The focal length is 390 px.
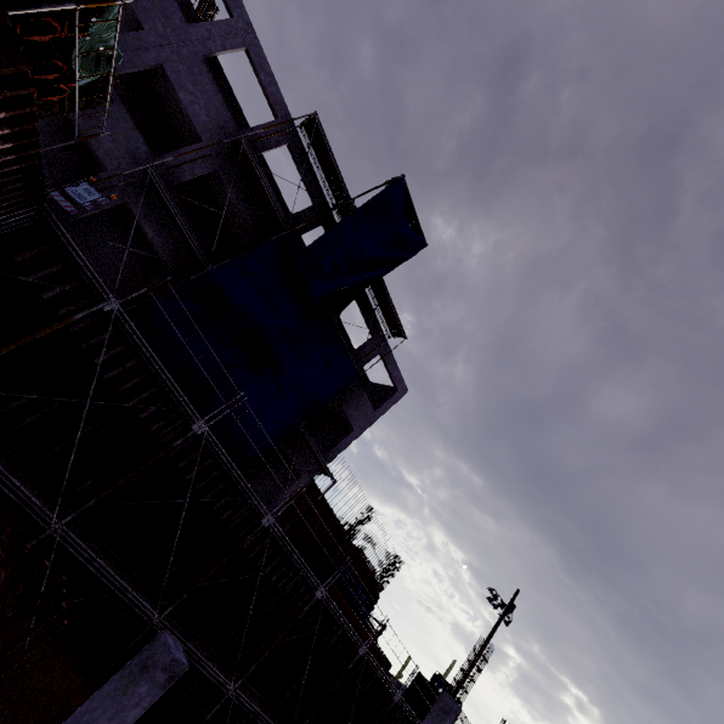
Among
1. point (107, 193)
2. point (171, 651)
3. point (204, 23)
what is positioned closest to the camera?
point (171, 651)

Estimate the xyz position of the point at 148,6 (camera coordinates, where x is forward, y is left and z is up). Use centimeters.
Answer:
(1532, 817, 1360)

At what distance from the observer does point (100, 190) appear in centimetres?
1471

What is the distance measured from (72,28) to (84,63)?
1.21 m

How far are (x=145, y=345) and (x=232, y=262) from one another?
250 inches

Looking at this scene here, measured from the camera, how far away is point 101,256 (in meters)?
18.3

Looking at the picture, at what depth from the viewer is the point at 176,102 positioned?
57.5ft

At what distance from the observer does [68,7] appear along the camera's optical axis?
4.44 m

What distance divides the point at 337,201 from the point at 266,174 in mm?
5327

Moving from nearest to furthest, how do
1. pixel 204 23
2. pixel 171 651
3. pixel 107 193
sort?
pixel 171 651 → pixel 107 193 → pixel 204 23

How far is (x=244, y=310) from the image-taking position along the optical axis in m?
16.6

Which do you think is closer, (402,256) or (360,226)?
(360,226)

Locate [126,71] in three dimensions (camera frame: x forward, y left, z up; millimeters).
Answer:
(15179, 8937, 11043)

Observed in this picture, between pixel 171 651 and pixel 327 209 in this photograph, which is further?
pixel 327 209

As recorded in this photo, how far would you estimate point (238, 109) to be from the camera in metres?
21.5

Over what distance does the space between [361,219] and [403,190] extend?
4272 millimetres

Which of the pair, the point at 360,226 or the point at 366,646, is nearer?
the point at 366,646

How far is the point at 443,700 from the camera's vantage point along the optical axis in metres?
13.0

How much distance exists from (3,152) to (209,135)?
13.1 metres

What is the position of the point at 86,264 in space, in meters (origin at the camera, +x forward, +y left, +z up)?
(9.43, 6.53, 2.31)

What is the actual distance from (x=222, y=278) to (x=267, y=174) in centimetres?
997

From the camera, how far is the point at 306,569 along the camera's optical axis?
1497 centimetres

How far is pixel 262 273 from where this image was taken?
1702 cm
